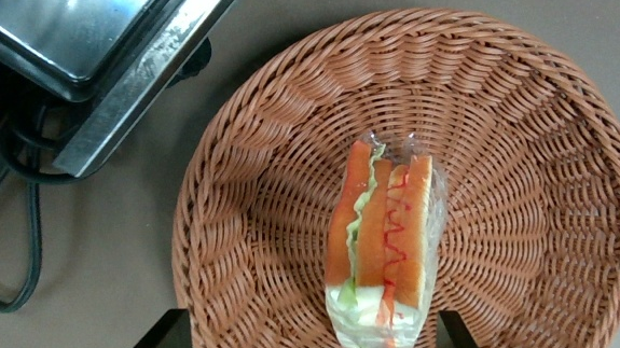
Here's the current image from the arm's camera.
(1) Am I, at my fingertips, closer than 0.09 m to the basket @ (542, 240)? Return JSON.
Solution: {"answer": false}
